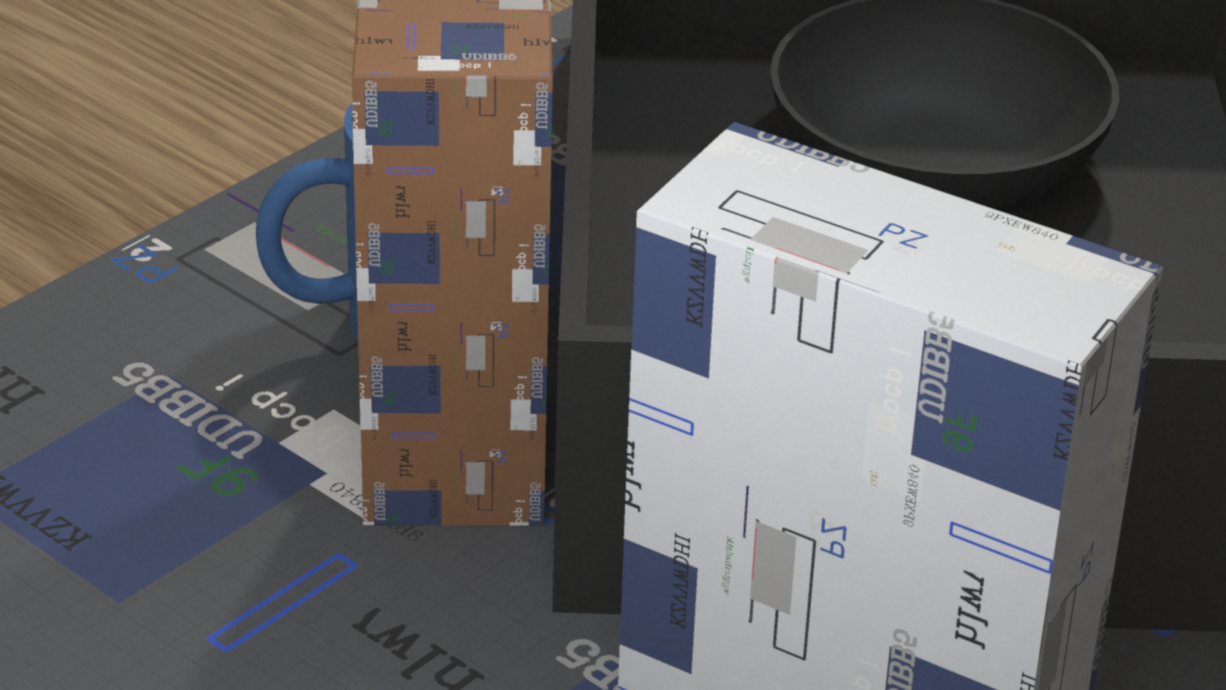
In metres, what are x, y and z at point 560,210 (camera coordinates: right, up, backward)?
(-0.022, 0.057, -1.301)

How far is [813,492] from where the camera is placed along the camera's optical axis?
3.071 ft

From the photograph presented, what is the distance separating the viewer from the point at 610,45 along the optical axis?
4.613 ft

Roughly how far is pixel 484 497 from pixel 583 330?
0.119 metres

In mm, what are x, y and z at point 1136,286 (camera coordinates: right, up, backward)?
(151, 17, -890)

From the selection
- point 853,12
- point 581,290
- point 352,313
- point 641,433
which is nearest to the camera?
point 641,433

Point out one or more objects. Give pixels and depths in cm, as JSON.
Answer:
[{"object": "box", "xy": [453, 258], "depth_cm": 106.0}]

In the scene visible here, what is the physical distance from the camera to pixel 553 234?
1.287 m

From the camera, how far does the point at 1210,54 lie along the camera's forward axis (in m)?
1.408

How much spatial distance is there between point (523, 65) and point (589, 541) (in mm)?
171

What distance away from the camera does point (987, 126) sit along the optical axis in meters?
1.351

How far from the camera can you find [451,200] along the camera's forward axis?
3.431ft

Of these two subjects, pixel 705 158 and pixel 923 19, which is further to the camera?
pixel 923 19

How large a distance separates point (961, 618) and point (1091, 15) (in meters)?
0.533

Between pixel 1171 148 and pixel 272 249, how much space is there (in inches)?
16.25

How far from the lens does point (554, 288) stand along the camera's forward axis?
1255mm

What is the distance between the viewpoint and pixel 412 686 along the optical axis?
106.1cm

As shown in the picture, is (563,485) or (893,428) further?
(563,485)
